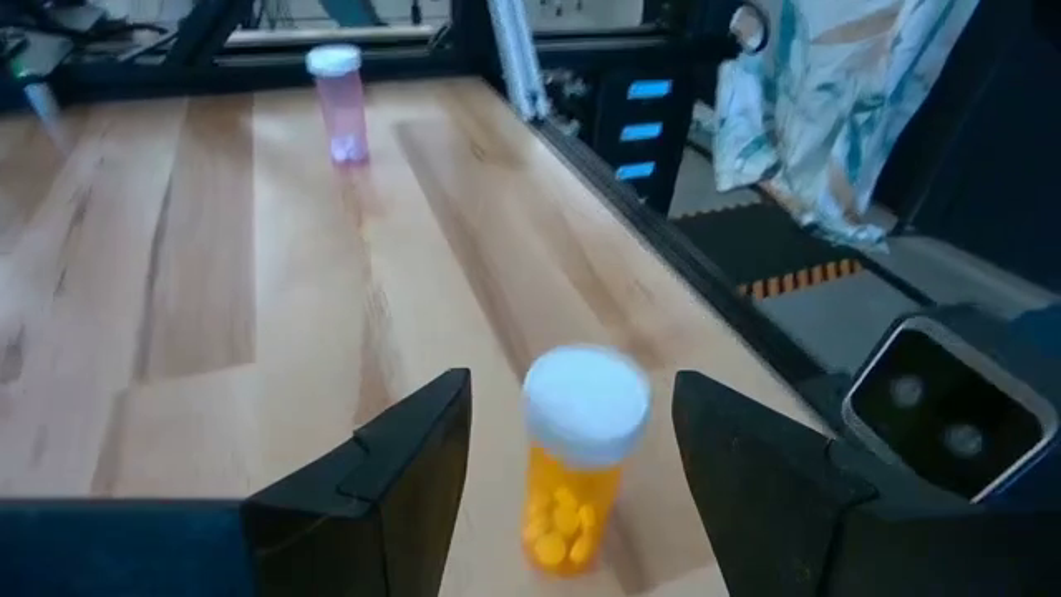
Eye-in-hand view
A laser rangefinder at the camera fires one pulse that strikes both the pink bottle at (x=334, y=60) and the orange medicine bottle at (x=587, y=392). Does the reflection off the pink bottle at (x=334, y=60) come back earlier? No
If the pink bottle at (x=334, y=60) is ranked as less distant from the camera than the orange medicine bottle at (x=587, y=392), is that ranking wrong or correct? Wrong
Which piece, left or right, would the orange medicine bottle at (x=587, y=392) land in if the picture were sliced top to bottom at a point between the pink bottle at (x=334, y=60) and the orange medicine bottle at (x=587, y=392)? Right
Someone behind the camera has a finger on the pink bottle at (x=334, y=60). Should I tell them to slide it left or right to reach the orange medicine bottle at (x=587, y=392)? Right
